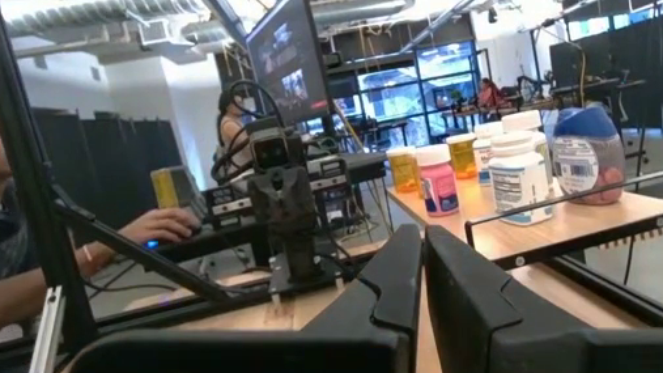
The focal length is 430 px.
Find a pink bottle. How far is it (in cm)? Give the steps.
Pixel: (433, 156)
Endpoints: (421, 183), (454, 177)
Apparent size = √((454 − 421)² + (183 − 177)²) = 34 px
True size ≈ 3.9 cm
Distance = focal length × true size ÷ apparent size = 430 × 3.9 ÷ 34 = 49.3 cm
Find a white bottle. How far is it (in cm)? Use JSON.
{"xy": [517, 164], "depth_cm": 38.5}
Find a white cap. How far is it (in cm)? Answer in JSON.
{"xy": [523, 121], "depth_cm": 50.0}
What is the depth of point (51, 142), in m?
3.393
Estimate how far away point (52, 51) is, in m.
4.210
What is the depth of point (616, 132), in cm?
39.3
